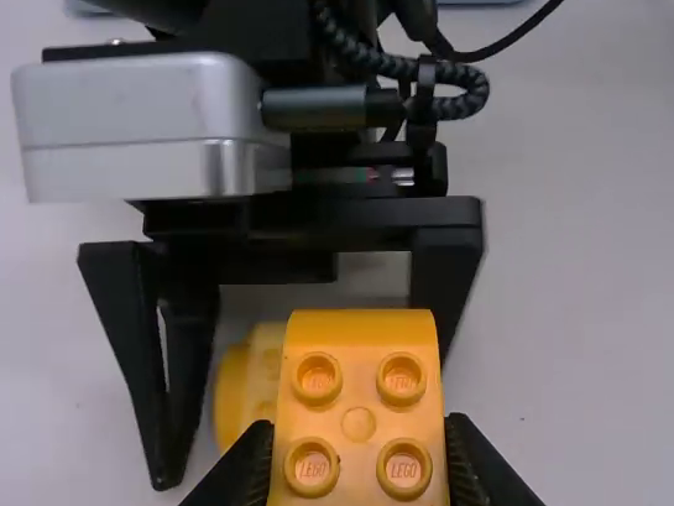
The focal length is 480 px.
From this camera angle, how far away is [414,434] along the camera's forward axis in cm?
8.8

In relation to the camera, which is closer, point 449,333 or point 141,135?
point 141,135

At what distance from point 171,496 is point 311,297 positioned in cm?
9.1

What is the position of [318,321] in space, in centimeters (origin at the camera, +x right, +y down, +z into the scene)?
(-0.4, 1.5, 10.4)

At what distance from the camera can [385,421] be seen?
8.9cm

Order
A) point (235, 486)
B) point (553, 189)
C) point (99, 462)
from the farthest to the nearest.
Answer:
point (553, 189), point (99, 462), point (235, 486)

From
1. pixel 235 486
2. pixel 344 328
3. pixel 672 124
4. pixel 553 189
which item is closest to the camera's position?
pixel 235 486

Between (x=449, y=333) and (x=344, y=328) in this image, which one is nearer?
(x=344, y=328)

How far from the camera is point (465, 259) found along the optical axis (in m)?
0.13

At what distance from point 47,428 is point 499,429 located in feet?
0.54

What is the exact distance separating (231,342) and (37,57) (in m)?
0.29

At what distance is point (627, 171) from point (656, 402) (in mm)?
134

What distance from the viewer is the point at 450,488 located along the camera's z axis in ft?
0.26

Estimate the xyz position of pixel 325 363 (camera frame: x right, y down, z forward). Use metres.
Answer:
(-0.002, 0.022, 0.095)

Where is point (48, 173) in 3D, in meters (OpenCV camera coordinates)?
(-0.051, -0.014, 0.088)

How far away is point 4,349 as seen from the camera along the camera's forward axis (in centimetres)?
20.0

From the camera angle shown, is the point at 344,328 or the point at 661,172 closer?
the point at 344,328

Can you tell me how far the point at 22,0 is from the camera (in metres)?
0.41

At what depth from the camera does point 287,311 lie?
8.13 inches

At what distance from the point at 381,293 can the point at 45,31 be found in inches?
13.69

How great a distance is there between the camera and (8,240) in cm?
23.9

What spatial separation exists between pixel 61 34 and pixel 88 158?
0.36m

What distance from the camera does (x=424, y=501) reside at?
8.1 centimetres
